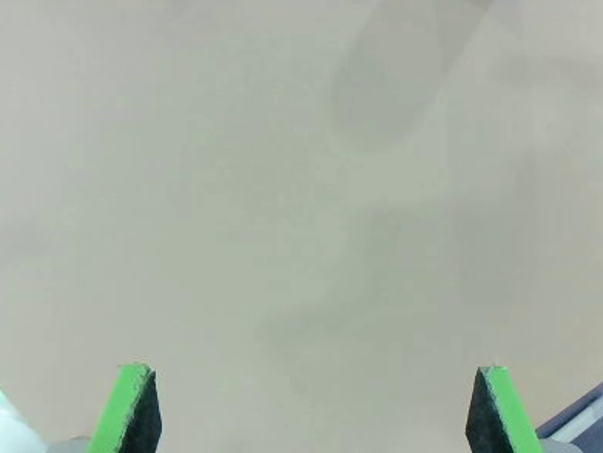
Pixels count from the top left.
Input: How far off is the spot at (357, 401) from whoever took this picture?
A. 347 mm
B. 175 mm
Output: A.
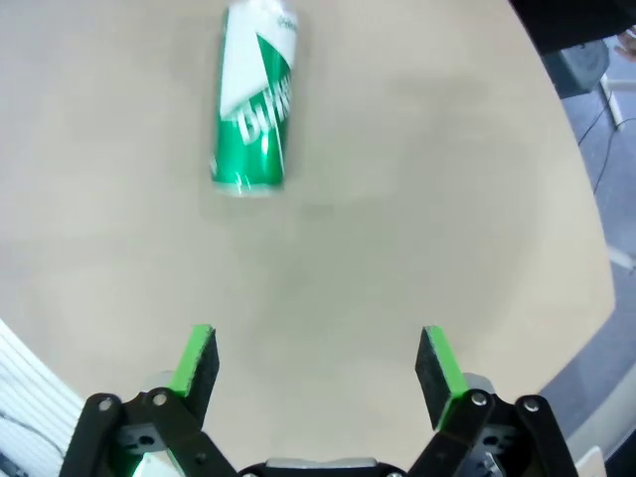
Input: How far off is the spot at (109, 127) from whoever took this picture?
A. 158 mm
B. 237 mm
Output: B.
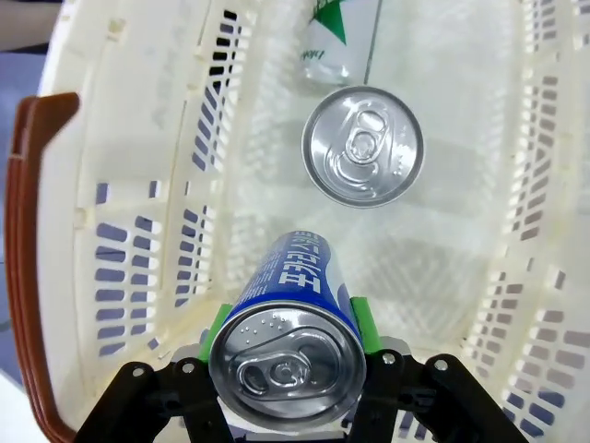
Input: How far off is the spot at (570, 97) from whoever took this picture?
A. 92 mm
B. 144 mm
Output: B.
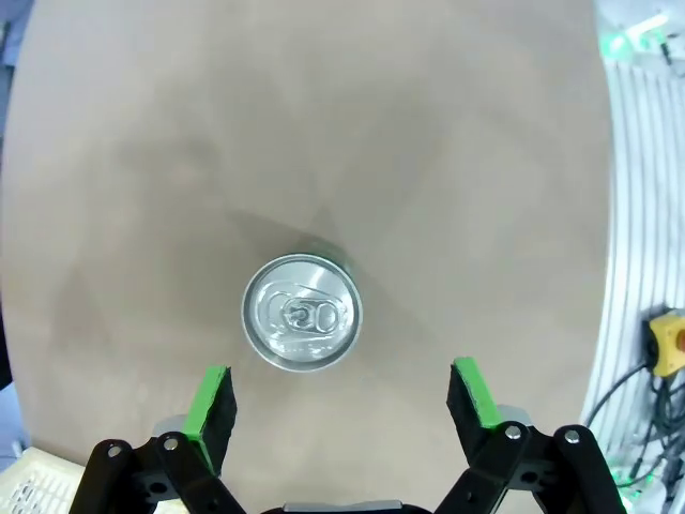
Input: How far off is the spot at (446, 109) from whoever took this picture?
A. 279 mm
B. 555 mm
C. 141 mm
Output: A.
